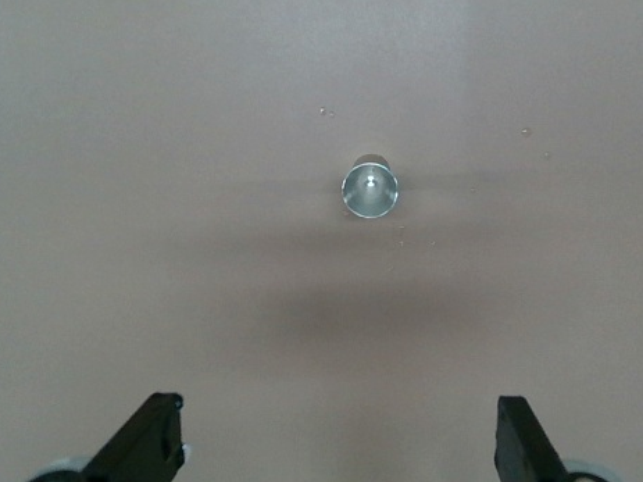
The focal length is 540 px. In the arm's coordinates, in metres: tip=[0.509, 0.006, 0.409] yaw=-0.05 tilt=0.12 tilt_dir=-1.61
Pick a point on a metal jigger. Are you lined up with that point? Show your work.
Metal jigger: at (368, 190)
Going straight down, the gripper lands at: (364, 181)
Offset right in the picture: about 0.003 m
Offset up in the picture: about -0.009 m
Picture right, in the arm's axes = (cos(yaw), sin(yaw)) = (cos(-0.05), sin(-0.05)) = (0.999, -0.050)
Picture up, in the arm's axes = (-sin(yaw), cos(yaw)) = (0.050, 0.999)
Move = offset right * picture right + offset up * picture up = 0.003 * (0.999, -0.050) + (-0.009) * (0.050, 0.999) = (0.003, -0.009) m
Target = tip + move = (0.509, 0.006) + (0.003, -0.009) = (0.512, -0.003) m
Length of the move = sqrt(0.003^2 + (-0.009)^2) = 0.009 m
Lined up (within 0.02 m)? 0.009 < 0.02, so yes
